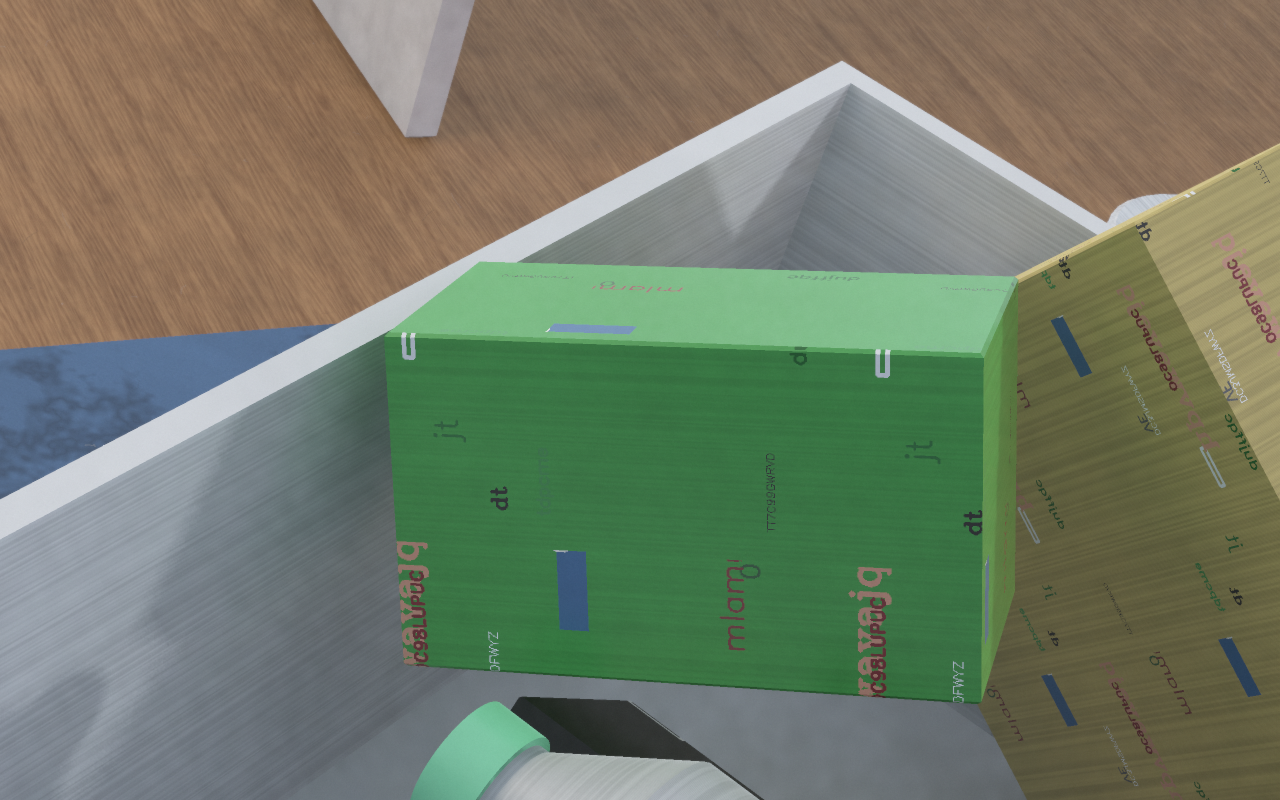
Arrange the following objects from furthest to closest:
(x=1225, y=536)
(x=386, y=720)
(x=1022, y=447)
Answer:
1. (x=386, y=720)
2. (x=1022, y=447)
3. (x=1225, y=536)

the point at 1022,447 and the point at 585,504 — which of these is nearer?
the point at 585,504

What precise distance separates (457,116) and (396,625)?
161.3 centimetres

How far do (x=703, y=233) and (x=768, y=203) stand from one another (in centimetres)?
3.6

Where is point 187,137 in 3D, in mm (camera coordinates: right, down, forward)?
(-371, -215, 2117)

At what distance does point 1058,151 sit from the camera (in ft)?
8.292

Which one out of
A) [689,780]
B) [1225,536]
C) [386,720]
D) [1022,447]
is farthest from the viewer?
[386,720]

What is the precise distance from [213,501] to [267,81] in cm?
170.5

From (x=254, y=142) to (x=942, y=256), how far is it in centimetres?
147.3

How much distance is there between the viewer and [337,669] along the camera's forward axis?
2.182 ft

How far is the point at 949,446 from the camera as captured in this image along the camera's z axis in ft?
1.718

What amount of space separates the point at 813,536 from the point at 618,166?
1.753 meters

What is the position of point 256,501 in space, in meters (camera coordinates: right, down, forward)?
(-0.085, 0.023, 0.572)

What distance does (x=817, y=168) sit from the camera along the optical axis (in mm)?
748

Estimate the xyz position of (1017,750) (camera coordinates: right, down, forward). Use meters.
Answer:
(0.101, 0.093, 0.688)

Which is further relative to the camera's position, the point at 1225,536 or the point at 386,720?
the point at 386,720

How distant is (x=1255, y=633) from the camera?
57.2 cm

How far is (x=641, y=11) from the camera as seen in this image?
98.74 inches

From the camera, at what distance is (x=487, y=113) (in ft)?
7.480

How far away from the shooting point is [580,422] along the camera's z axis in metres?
0.542

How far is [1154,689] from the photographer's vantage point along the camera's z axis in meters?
0.617

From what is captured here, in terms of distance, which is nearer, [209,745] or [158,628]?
[158,628]

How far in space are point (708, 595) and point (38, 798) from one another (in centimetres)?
15.5
